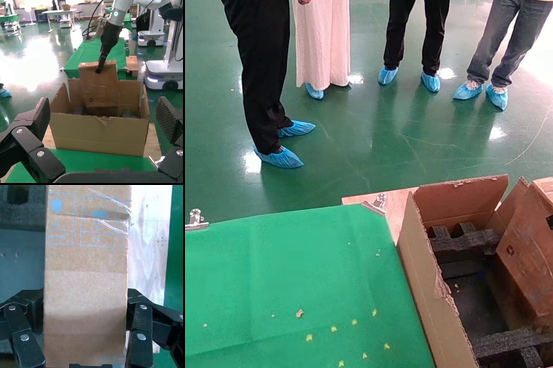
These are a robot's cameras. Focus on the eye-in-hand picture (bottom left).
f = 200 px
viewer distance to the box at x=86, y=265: 12cm
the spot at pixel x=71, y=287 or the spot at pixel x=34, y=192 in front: The spot at pixel x=71, y=287
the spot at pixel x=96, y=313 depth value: 12cm
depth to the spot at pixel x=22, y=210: 35cm
